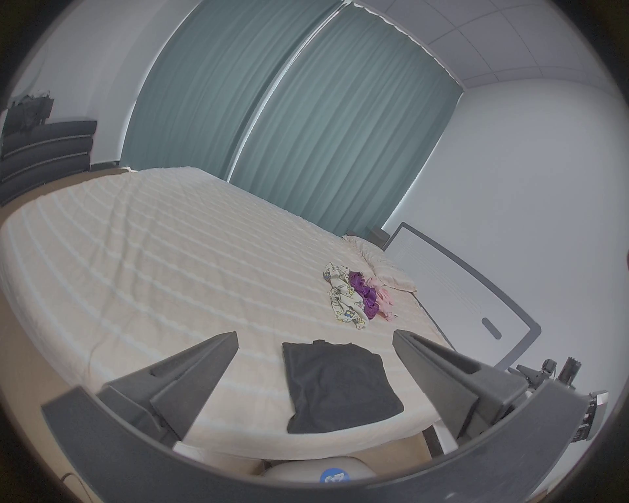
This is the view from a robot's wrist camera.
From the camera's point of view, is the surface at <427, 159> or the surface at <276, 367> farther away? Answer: The surface at <427, 159>.
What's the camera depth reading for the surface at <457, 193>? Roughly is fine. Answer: Roughly 1.1 m.
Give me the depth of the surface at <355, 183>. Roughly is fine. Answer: Roughly 1.7 m.
